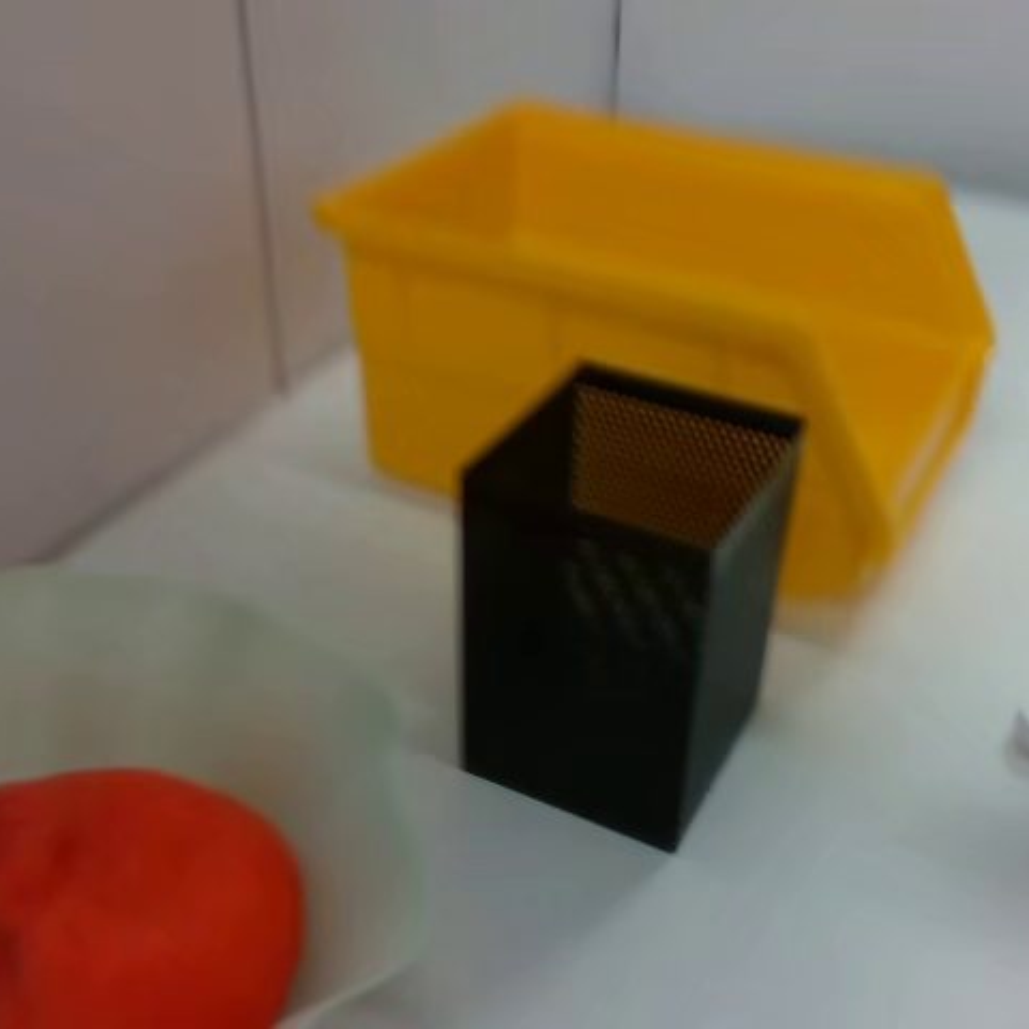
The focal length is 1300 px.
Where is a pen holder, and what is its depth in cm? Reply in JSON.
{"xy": [642, 567], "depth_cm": 32.1}
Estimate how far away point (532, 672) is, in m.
0.359
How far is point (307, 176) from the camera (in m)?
0.553
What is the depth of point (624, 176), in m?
0.532
